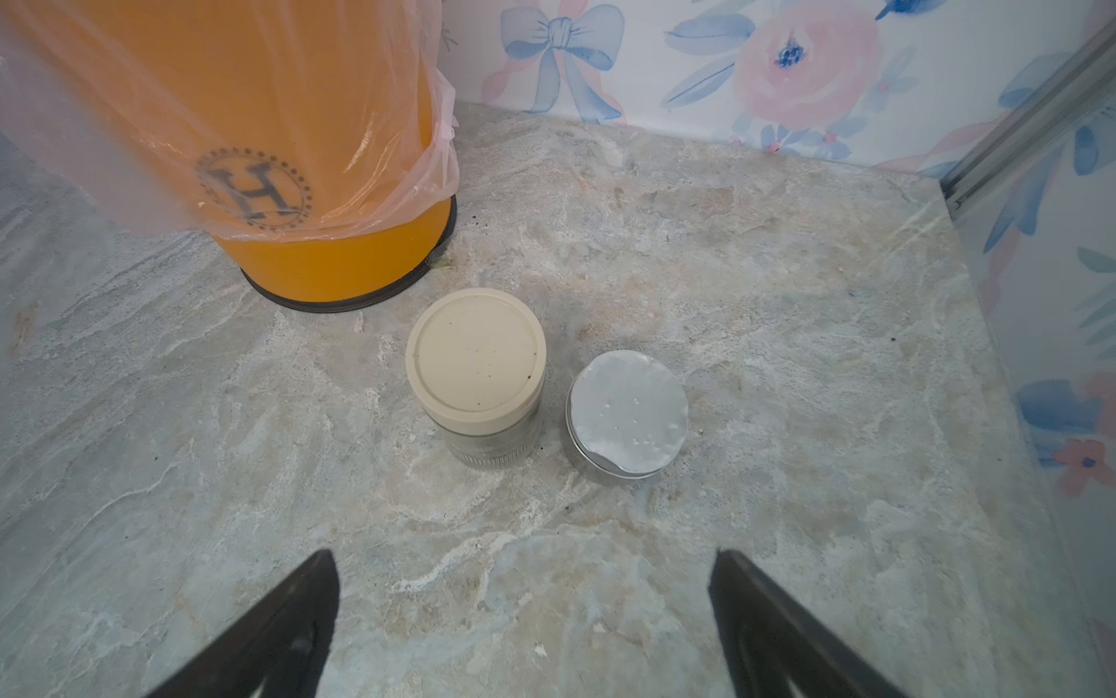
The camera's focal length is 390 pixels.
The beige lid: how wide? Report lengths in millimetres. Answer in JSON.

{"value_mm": 78}

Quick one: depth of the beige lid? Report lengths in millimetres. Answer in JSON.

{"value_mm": 224}

